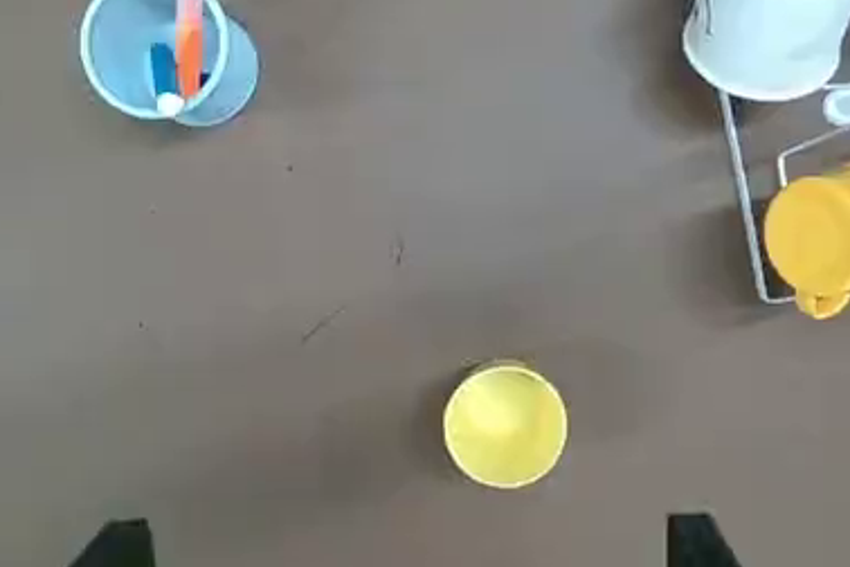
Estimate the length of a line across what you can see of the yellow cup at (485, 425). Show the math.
Physical span ~ 8.0 cm
Endpoints: (441, 425), (567, 425)
Span in the image = 567 - 441 = 126 px
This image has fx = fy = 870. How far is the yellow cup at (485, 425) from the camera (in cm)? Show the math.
Distance from the camera = focal length * physical span / span in the image = 870 * 8.0 / 126 = 55.2 cm
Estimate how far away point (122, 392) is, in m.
0.624
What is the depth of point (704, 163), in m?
0.614
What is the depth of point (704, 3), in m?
0.500
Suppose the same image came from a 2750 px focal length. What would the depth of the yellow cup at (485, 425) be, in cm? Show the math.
Distance from the camera = focal length * physical span / span in the image = 2750 * 8.0 / 126 = 174.6 cm
